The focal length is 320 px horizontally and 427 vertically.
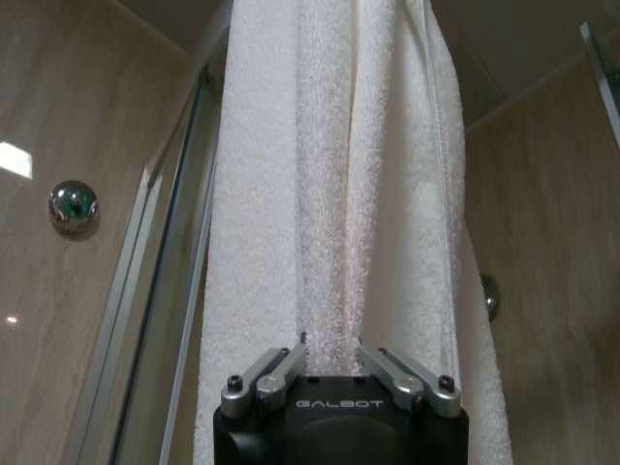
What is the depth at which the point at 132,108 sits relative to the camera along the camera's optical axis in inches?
33.16

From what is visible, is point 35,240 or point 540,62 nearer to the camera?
point 35,240

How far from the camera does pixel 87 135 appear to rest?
0.764 metres

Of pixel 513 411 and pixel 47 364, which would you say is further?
pixel 513 411

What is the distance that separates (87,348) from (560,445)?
1.074 meters

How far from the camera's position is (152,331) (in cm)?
37.6

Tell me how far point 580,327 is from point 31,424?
1.201 metres

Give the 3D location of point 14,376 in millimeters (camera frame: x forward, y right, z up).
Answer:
(600, -580, -199)

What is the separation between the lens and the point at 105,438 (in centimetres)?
61.7

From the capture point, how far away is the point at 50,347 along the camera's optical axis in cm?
64.0

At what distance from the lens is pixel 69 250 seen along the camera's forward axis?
2.272 ft

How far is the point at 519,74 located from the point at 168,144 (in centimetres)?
100.1

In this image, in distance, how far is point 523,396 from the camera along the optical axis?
2.617 ft

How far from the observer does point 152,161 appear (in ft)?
2.609

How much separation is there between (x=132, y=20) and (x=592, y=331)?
1343mm

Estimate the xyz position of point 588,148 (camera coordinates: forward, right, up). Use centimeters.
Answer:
(83.4, 72.0, 17.7)

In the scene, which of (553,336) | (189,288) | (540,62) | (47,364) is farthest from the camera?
(540,62)

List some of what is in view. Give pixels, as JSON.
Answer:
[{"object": "hanging towel", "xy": [330, 193]}]
